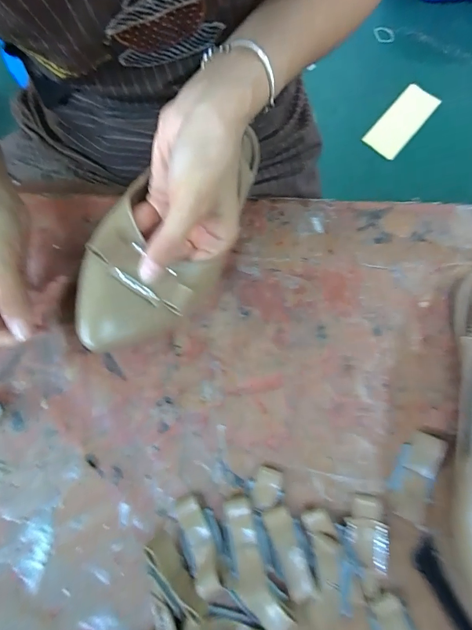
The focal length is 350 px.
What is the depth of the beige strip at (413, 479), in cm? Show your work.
Opposite edges: (427, 432), (401, 517)
True size ≈ 7.0 cm
Size in pixels = √((427 − 401)² + (517 − 432)²) = 89 px
Depth = focal length × true size / size in pixels = 350 × 7.0 / 89 = 27.5 cm
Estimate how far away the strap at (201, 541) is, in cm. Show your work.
Opposite edges: (185, 497), (214, 596)
True size ≈ 7.8 cm
Size in pixels = √((214 − 185)² + (596 − 497)²) = 103 px
Depth = focal length × true size / size in pixels = 350 × 7.8 / 103 = 26.5 cm
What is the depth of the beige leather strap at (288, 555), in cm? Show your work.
Opposite edges: (273, 508), (306, 600)
True size ≈ 7.4 cm
Size in pixels = √((306 − 273)² + (600 − 508)²) = 98 px
Depth = focal length × true size / size in pixels = 350 × 7.4 / 98 = 26.4 cm
